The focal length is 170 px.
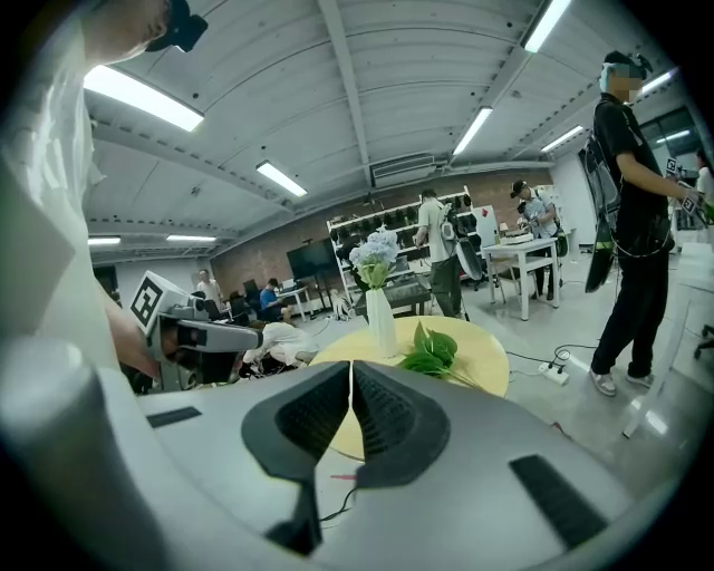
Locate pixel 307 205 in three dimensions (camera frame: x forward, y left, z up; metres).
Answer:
(3.981, 1.199, 1.903)

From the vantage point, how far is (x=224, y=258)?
4605 mm

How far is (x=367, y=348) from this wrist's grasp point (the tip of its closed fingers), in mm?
510

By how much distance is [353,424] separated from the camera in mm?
282

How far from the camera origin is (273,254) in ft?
14.192

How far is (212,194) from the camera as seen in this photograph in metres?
2.281

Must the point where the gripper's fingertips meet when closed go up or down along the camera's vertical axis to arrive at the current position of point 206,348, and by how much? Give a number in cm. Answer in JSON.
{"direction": "down", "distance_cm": 2.9}

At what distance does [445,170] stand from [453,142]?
2.278ft

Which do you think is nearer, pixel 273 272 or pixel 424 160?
pixel 424 160

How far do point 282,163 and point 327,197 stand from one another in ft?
5.391

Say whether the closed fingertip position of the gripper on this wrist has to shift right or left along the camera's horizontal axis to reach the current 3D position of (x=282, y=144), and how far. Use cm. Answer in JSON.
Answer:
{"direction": "left", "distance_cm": 100.1}

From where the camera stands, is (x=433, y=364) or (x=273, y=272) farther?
(x=273, y=272)

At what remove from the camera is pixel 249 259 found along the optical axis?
4464 millimetres

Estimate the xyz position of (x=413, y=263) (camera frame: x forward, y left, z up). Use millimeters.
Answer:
(3249, -1171, 340)

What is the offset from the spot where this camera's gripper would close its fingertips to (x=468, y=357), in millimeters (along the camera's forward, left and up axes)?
(264, -304, -149)

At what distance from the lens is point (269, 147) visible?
184.4cm

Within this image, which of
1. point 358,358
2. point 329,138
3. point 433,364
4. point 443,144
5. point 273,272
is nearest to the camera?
point 433,364

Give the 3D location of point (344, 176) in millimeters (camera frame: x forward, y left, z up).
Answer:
(3257, 224, 2221)

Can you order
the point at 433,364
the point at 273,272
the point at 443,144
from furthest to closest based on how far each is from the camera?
the point at 273,272, the point at 443,144, the point at 433,364

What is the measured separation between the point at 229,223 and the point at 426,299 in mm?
4832

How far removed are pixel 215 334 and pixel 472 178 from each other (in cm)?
504.8

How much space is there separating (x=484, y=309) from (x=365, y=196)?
3.382 m

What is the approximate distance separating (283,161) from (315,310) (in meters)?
3.272

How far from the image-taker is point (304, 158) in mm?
2358

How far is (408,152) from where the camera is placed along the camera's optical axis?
272.7cm

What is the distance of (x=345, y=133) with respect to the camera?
1996 mm

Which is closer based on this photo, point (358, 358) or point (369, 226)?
point (358, 358)
